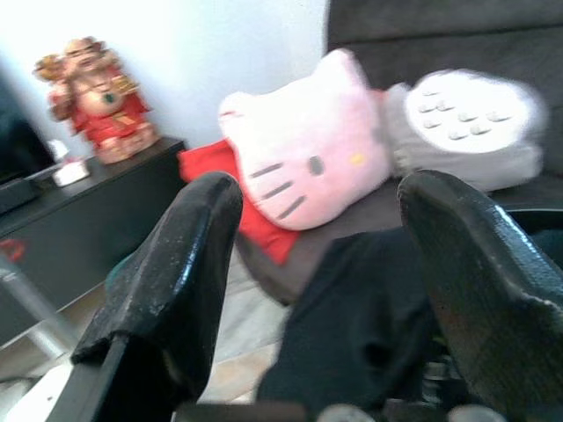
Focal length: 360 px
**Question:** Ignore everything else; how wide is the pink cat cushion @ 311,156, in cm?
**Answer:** 34.3

